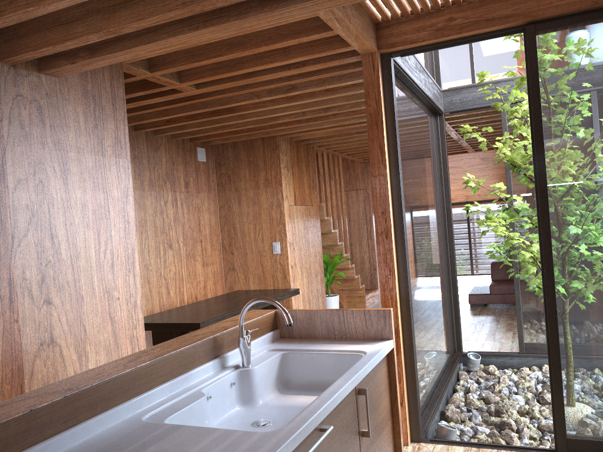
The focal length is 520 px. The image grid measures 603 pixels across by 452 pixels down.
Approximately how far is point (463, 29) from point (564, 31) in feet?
1.64

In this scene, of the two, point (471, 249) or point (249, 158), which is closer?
point (249, 158)

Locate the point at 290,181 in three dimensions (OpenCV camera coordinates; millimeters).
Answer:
(-215, -524, 5761)

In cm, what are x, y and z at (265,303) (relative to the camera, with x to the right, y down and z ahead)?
(-38, 64, 446)

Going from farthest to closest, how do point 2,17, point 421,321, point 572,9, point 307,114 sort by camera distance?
point 307,114 → point 421,321 → point 572,9 → point 2,17

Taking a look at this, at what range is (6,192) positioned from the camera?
215cm

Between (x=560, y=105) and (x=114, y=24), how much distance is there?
2155mm

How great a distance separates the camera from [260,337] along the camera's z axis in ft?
7.54

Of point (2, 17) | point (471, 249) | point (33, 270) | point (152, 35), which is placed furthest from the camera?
point (471, 249)

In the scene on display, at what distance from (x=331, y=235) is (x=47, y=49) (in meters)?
5.23

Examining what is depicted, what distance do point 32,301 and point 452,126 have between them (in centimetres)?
487

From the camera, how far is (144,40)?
6.91ft

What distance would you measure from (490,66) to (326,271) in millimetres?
3246

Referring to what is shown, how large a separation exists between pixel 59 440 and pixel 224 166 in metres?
4.71

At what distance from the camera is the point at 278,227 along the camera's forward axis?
5611 millimetres

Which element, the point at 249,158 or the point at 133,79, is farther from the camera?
the point at 249,158

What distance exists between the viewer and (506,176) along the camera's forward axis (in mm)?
4728

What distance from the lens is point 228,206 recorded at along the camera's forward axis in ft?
19.2

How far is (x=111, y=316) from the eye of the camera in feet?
8.64

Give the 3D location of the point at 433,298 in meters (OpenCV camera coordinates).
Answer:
(0.98, 0.55, 4.15)

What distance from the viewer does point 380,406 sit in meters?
2.11

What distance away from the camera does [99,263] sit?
2.58m

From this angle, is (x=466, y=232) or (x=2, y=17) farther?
(x=466, y=232)
